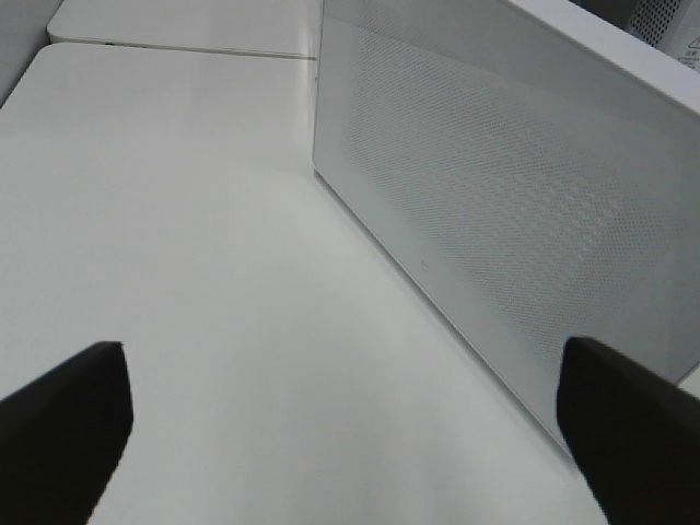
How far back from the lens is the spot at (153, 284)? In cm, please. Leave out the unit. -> 41.9
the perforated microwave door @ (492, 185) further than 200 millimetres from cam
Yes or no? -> yes
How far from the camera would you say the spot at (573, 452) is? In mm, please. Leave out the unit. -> 116
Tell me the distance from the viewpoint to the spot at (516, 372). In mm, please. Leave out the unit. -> 369
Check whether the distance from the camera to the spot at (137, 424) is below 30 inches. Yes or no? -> yes
